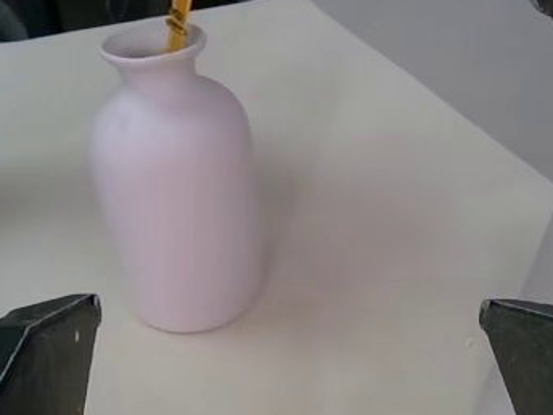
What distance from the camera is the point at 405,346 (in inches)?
12.19

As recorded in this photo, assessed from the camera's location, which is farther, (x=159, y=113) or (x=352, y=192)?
(x=352, y=192)

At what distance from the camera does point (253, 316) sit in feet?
1.090

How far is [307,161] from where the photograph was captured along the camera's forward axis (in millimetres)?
464

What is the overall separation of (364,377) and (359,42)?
0.442m

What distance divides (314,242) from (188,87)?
0.480ft

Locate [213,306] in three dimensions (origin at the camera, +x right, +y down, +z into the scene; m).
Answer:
(-0.032, 0.050, 0.315)

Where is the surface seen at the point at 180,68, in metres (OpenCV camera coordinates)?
(-0.039, -0.056, 0.259)

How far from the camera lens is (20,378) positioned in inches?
2.64

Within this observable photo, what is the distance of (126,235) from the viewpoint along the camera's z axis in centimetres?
28.7

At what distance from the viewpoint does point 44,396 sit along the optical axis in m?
0.074

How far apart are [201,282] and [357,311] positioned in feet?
0.282

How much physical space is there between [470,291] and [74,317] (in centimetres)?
28.3

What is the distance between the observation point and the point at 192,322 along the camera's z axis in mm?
318

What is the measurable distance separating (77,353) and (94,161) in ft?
0.642

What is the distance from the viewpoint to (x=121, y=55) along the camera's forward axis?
0.892 ft

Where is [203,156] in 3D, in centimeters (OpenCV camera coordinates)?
(-3.1, -2.1, 27.0)

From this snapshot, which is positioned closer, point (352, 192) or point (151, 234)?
point (151, 234)

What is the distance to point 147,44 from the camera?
27.9cm

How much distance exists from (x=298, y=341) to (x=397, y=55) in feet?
1.283
